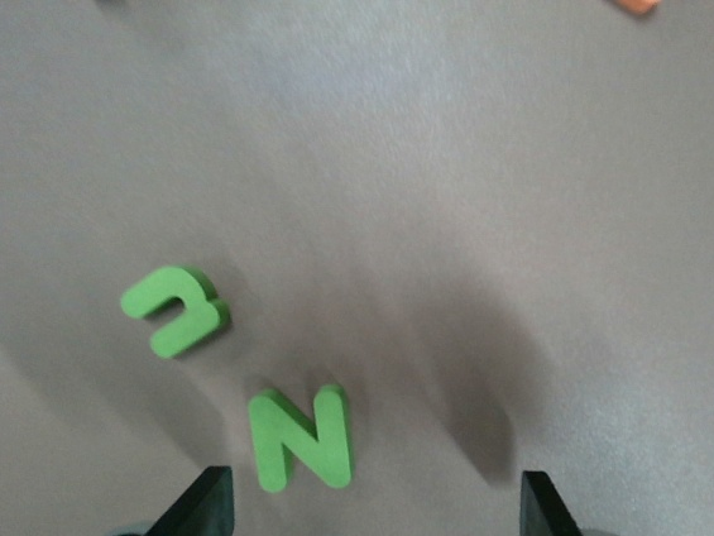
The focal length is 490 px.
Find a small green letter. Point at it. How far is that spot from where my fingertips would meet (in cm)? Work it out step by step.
Where the fingertips would meet: at (377, 494), depth: about 16.4 cm
Small green letter: at (169, 283), depth: about 14.5 cm
Forward = object depth - fingertip depth = 14.5 - 16.4 = -1.9 cm
Right of the fingertips: about -6.0 cm
Down from the fingertips: about -7.0 cm
Straight-line distance = sqrt(forward^2 + right^2 + down^2) = sqrt((-1.9)^2 + (-6.0)^2 + (-7.0)^2) = 9.4 cm
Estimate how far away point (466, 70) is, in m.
0.14
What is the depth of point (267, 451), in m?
0.15
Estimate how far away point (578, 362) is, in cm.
15.3
